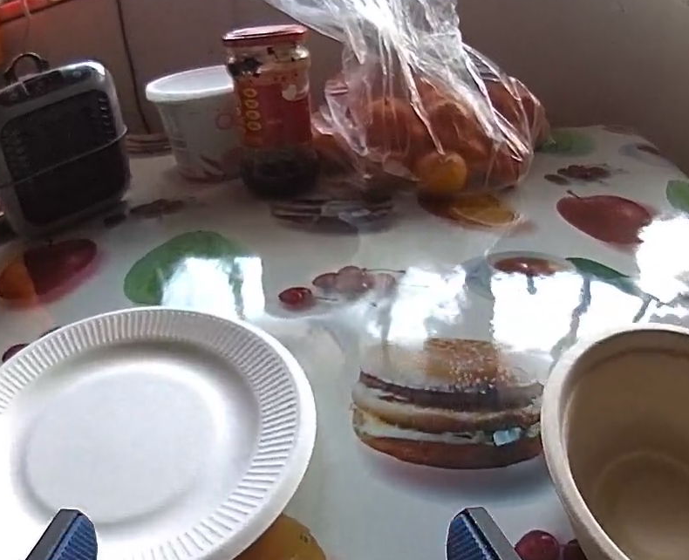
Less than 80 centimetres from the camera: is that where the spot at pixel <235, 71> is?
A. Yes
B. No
A.
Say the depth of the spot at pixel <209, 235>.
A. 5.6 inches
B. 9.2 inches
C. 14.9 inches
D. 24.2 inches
C.
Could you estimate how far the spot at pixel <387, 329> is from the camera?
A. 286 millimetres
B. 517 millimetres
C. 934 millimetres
A.
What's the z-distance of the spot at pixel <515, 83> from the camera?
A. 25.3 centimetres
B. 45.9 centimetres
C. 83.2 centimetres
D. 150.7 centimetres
B.
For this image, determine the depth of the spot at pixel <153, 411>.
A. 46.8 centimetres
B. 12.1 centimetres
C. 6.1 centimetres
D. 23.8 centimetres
D.
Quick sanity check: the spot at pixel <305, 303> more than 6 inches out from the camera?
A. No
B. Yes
B.
